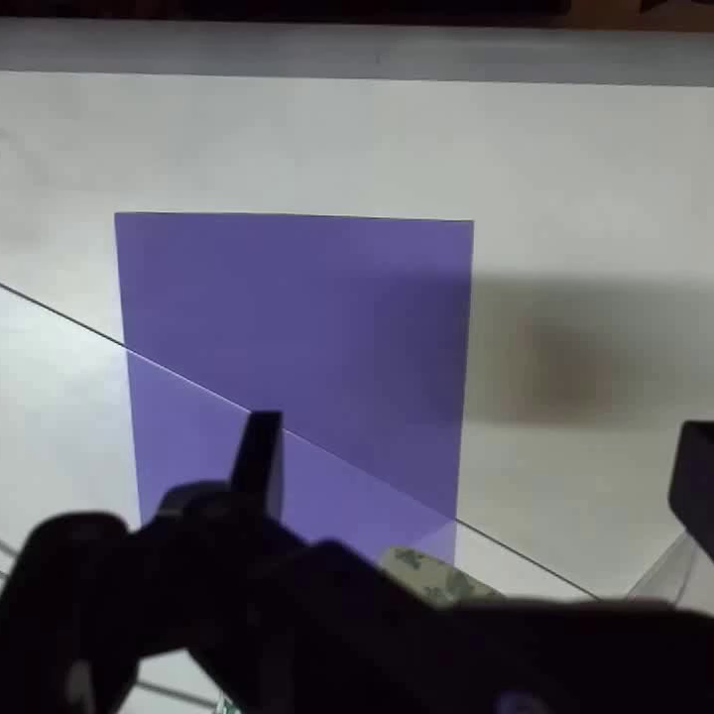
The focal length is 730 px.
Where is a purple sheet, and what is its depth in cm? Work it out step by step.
Pixel: (299, 310)
Opposite edges: (131, 377), (464, 390)
Span in pixels = √((464 − 131)² + (390 − 377)²) = 333 px
True span ≈ 26.3 cm
Distance = focal length × true span / span in pixels = 730 × 26.3 / 333 = 57.7 cm
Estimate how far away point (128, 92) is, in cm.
51.0
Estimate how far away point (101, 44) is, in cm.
50.1
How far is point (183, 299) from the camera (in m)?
0.555
